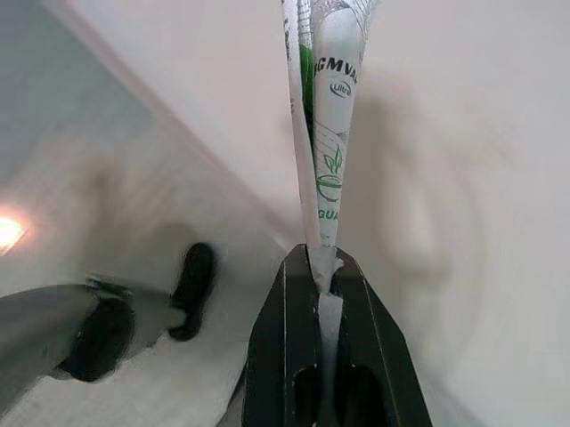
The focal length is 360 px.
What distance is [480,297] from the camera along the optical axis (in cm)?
20.2

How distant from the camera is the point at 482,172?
0.676 feet

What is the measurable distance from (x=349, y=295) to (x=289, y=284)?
0.042 feet

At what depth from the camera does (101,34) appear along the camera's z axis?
27.2cm

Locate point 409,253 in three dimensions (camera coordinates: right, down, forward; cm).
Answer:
(7.3, 2.7, 21.2)

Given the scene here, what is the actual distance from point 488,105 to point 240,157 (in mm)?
151

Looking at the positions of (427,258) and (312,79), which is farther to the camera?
(427,258)

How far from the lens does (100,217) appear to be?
2.888ft

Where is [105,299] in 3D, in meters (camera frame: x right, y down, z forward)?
(-0.190, 0.097, 0.379)

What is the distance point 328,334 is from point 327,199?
2.7 cm

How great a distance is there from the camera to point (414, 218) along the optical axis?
0.212 metres

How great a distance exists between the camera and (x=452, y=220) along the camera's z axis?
8.18 inches

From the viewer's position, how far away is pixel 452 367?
204mm

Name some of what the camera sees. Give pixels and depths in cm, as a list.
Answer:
- thin white wrapper (331, 132): 7.7 cm

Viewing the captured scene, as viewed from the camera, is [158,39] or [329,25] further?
[158,39]

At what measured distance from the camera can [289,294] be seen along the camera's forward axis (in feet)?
0.245

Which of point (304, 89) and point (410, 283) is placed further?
point (410, 283)
